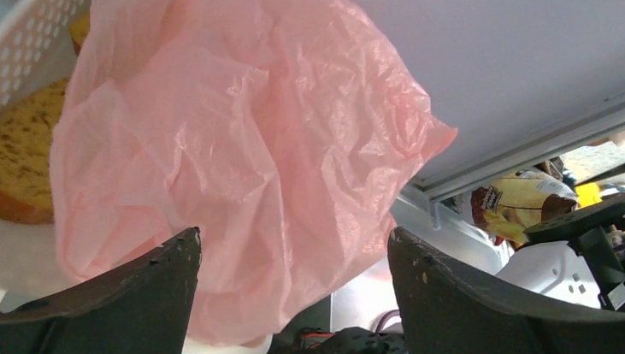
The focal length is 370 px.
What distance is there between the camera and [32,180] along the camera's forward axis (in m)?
0.220

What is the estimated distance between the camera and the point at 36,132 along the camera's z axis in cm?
23.2

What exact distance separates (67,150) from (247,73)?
0.304ft

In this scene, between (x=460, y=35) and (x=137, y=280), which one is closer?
(x=137, y=280)

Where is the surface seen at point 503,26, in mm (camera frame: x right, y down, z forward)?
(185, -147, 369)

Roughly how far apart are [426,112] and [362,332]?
0.167 meters

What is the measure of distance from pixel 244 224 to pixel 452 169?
47.7cm

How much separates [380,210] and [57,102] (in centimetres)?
23.3

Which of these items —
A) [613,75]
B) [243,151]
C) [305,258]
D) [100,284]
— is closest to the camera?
[100,284]

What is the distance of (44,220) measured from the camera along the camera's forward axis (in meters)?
0.228

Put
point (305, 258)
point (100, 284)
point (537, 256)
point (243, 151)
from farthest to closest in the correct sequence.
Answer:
point (537, 256)
point (305, 258)
point (243, 151)
point (100, 284)

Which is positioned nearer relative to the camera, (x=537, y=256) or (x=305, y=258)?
(x=305, y=258)

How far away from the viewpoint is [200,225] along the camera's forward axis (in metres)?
0.159

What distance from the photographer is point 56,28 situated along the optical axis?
9.89 inches

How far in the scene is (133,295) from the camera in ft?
0.279

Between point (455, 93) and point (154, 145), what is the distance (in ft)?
1.260

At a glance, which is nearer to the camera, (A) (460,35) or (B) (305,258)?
(B) (305,258)

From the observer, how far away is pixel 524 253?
0.343 meters

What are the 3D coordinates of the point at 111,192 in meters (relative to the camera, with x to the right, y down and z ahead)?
(-0.089, 0.007, 0.159)

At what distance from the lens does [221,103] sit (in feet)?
0.570

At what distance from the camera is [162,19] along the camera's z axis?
0.205 m

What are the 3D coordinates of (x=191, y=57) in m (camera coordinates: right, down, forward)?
(-0.061, -0.060, 0.184)

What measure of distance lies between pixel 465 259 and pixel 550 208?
159mm
